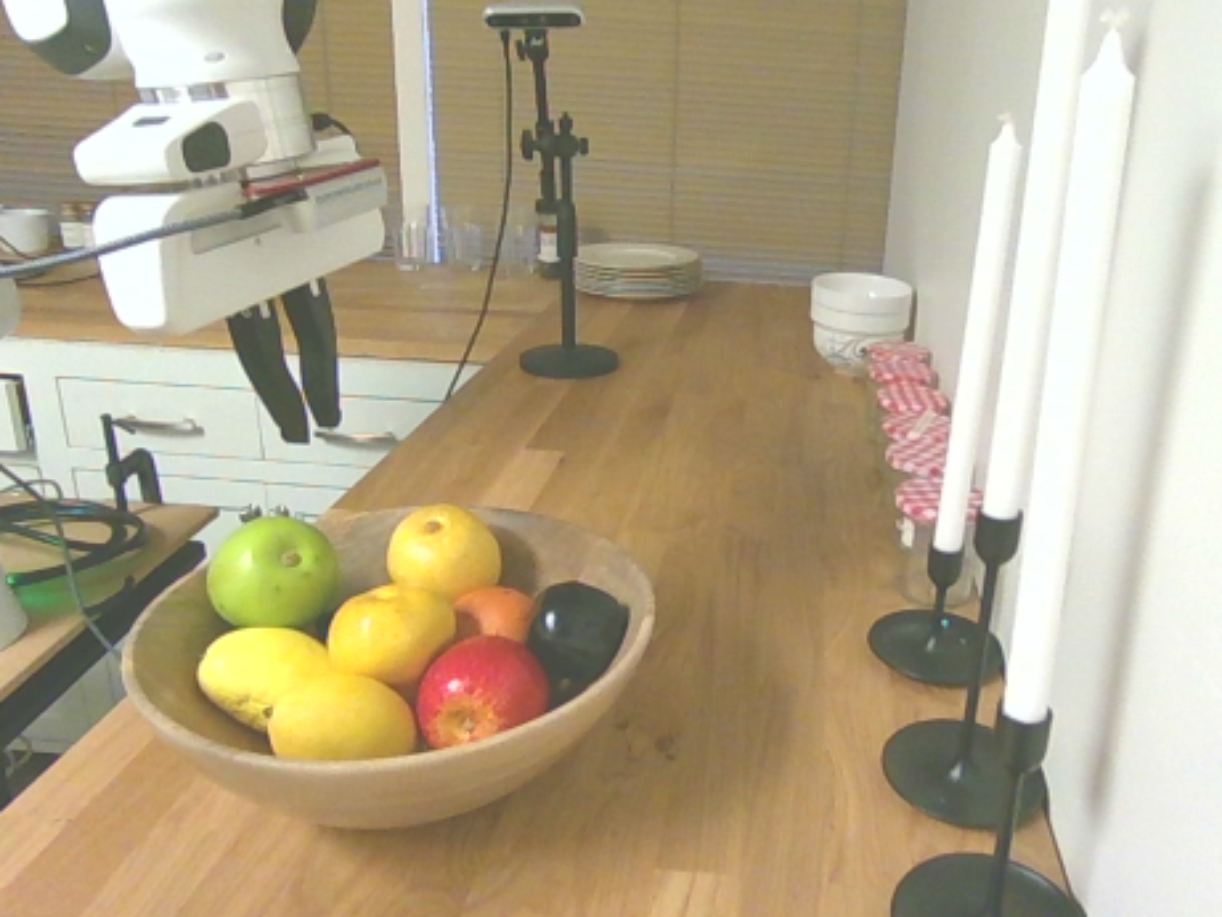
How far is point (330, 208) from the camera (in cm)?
65.9
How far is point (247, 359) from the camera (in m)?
0.633
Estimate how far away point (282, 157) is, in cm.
58.7
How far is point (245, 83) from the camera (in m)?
0.563
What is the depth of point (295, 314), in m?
0.654
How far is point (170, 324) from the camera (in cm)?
55.0
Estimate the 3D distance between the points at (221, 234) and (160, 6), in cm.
12.0
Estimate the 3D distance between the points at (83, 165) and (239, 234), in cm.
8.2
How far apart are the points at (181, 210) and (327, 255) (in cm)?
11.7
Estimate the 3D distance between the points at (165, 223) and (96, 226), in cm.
3.9
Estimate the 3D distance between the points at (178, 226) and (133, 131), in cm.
5.4
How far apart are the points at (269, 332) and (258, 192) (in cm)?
8.5
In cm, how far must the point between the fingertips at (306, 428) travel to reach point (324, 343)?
5.7
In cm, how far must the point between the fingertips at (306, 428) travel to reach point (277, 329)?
7.5
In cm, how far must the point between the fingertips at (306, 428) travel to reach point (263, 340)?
7.7
